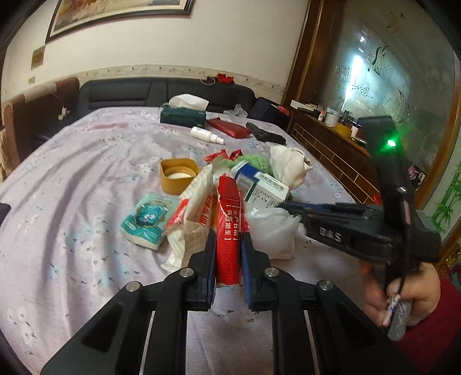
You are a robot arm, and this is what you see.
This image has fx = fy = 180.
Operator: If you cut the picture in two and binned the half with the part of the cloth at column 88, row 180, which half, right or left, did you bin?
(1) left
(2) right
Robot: (1) left
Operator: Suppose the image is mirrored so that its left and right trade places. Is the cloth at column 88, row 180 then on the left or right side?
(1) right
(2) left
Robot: (1) right
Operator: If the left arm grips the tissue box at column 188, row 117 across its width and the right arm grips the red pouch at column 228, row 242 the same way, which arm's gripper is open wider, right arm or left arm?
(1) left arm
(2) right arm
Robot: (1) left arm
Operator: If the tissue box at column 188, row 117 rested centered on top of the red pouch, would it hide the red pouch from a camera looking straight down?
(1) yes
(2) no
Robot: (1) yes
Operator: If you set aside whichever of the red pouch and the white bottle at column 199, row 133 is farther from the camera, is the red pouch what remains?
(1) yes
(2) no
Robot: (1) yes
